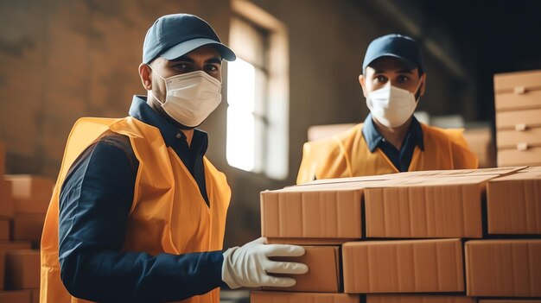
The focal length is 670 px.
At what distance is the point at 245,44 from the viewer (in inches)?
311

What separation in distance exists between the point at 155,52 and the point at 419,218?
116cm

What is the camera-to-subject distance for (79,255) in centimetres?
180

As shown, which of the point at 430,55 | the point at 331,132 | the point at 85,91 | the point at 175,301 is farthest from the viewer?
the point at 430,55

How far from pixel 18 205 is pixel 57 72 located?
4.42 feet

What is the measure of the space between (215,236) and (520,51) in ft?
40.0

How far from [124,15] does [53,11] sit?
3.07 feet

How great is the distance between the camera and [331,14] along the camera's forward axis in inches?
394

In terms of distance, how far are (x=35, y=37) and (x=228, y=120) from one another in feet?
10.2

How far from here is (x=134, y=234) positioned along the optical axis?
1978 mm

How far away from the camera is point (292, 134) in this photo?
866 cm

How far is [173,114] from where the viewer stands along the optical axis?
2.37 meters

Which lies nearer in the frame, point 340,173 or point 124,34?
point 340,173

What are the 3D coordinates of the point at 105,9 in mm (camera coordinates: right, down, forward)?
(-1351, -1170, 5484)

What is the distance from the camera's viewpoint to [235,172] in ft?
24.6

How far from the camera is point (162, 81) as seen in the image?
7.72ft

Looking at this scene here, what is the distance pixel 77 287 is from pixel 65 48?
3465 mm

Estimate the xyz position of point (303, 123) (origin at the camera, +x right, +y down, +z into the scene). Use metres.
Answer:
(0.45, -0.37, 9.05)

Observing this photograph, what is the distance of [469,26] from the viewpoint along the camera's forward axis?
12.9 meters

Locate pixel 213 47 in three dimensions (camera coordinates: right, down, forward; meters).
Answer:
(-0.20, -0.36, 2.33)

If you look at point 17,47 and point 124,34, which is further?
point 124,34

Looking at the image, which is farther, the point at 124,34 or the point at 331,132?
the point at 124,34

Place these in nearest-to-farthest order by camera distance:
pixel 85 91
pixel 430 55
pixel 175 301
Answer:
pixel 175 301 < pixel 85 91 < pixel 430 55
